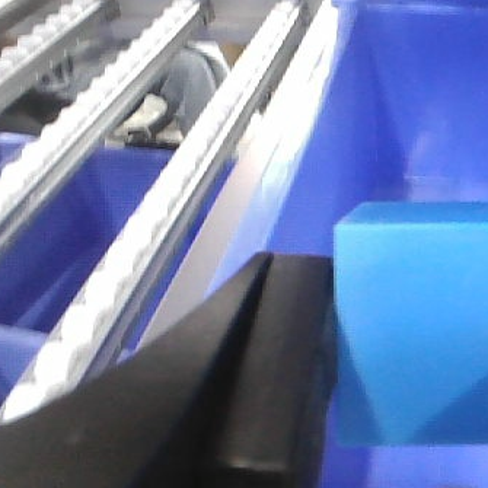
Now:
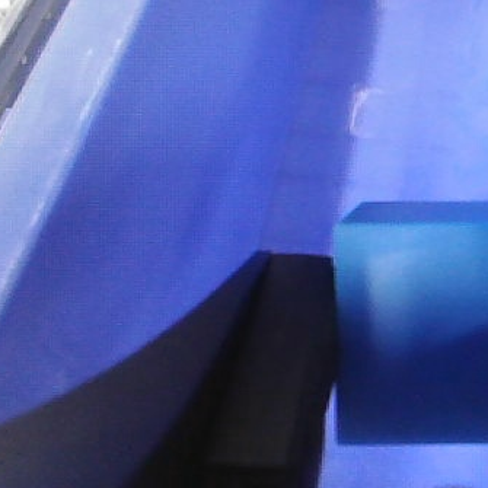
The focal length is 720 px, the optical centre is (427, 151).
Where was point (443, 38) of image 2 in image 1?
hidden
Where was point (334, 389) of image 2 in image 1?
on the gripper
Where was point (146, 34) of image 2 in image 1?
[292, 185]
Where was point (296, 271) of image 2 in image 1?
on the gripper
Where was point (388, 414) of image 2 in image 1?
moved
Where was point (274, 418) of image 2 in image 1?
on the gripper
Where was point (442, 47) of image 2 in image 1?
hidden
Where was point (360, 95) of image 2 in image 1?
hidden
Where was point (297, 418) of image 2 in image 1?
on the gripper
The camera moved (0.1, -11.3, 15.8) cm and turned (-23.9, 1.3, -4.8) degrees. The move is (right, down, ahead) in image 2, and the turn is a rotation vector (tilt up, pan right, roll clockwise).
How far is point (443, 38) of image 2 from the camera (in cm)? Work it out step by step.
Match in image 1: hidden, so can't triangulate
Depth by eye ~ 41.1 cm
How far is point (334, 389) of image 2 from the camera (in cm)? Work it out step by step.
Match in image 1: it moves with the camera, so can't triangulate
Depth by eye ~ 11.1 cm
